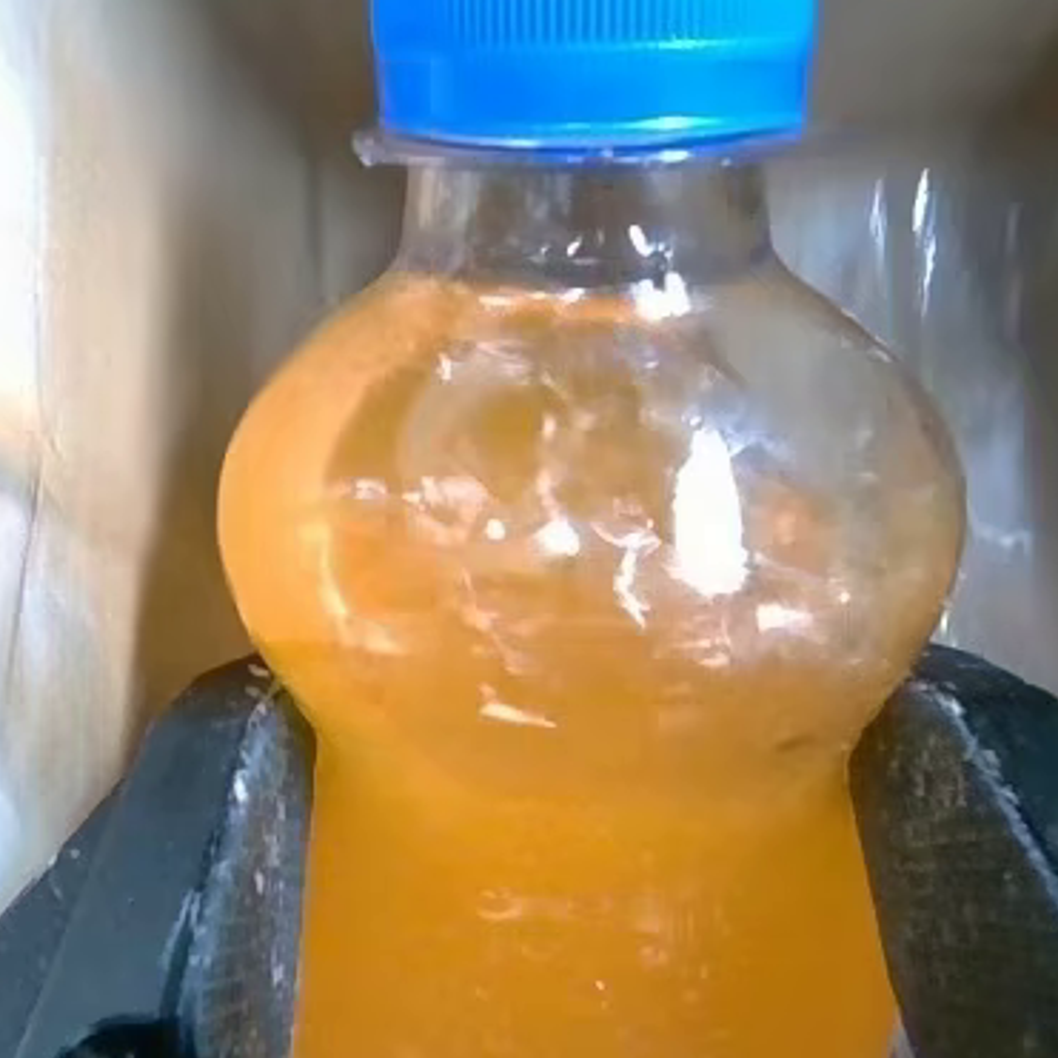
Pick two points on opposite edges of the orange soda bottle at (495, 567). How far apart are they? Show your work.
Actual size ≈ 5.5 cm
Edge pixels: (226, 567), (953, 567)
Size in the image = 953 - 226 = 727 px
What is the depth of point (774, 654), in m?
0.077
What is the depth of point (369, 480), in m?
0.080
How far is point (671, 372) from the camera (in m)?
0.077
